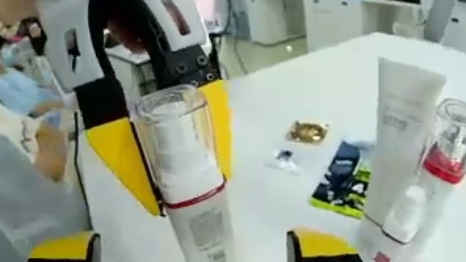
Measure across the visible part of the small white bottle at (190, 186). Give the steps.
Real span ≈ 2.6 cm
Edge pixels: (162, 194), (223, 178)
Span in the image = √((223 - 162)² + (194 - 178)²) = 63 px
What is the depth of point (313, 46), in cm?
289.2
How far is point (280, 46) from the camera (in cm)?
363.9
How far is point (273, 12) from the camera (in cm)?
355.4
